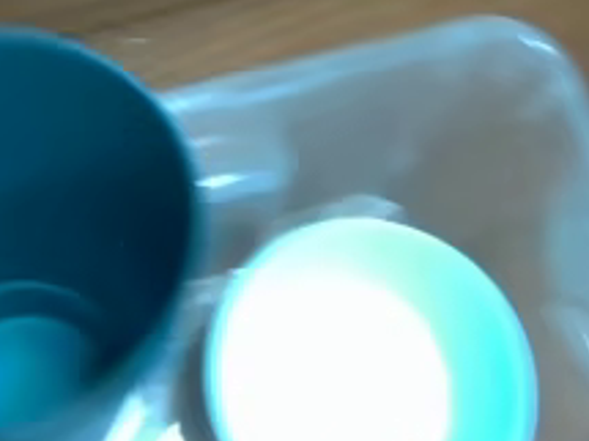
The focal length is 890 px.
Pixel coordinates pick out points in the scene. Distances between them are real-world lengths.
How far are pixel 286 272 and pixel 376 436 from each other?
0.077m

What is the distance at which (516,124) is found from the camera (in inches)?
13.07

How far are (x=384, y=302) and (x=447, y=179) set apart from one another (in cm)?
5.8

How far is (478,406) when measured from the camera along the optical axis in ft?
1.164

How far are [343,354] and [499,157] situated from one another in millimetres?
101

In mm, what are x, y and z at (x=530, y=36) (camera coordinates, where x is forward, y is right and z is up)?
(314, 80, 63)

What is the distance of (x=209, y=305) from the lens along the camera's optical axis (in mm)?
393

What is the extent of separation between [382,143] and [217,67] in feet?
0.385

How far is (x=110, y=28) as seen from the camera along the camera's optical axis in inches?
16.97

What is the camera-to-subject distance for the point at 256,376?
0.356 metres

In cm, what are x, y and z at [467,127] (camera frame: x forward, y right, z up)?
(35.0, 6.5, 3.6)

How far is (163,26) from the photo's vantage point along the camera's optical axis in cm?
43.9

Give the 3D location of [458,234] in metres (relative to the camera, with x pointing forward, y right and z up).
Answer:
(0.390, 0.070, -0.006)

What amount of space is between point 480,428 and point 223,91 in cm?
16.8

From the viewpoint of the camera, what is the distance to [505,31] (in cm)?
31.4

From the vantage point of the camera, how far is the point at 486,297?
0.353 meters

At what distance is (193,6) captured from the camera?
446 millimetres
